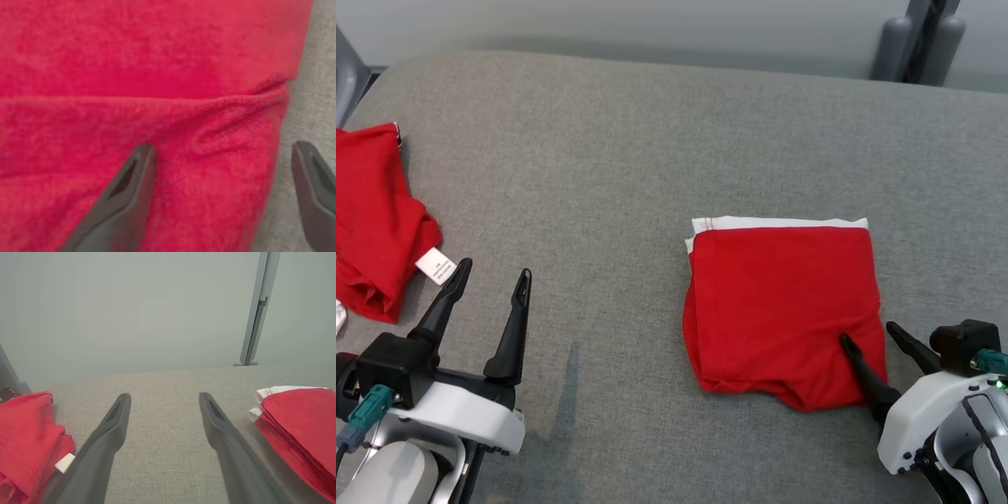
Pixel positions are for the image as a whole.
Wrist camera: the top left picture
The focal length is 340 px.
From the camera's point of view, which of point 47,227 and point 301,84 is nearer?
point 47,227

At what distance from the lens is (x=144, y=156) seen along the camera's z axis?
9.8 cm

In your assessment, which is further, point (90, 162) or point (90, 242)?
point (90, 162)

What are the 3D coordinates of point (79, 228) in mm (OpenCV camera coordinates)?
(-19, 23, 78)

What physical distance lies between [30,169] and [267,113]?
0.072 m

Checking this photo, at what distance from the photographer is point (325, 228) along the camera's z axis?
7.5 centimetres

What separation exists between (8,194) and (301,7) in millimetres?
110

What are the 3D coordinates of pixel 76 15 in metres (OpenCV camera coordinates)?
(-0.030, -0.037, 0.118)

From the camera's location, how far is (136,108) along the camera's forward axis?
10.3 cm

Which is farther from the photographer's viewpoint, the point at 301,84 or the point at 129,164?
the point at 301,84

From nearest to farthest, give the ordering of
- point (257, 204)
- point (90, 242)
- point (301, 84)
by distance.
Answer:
point (90, 242) < point (257, 204) < point (301, 84)

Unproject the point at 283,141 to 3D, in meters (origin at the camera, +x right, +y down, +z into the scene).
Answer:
(0.041, 0.006, 0.118)

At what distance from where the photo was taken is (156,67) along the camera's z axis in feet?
0.356

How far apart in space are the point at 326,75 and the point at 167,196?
0.079m

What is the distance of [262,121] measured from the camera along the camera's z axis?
0.101m

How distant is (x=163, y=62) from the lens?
10.8cm

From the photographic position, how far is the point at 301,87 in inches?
4.99

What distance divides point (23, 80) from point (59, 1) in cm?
3.0

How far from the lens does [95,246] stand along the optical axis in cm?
7.4

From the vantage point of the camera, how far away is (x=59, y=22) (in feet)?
0.392

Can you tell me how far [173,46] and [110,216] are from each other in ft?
0.182

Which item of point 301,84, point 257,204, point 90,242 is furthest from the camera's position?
point 301,84

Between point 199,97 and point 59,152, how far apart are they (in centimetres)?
4.5
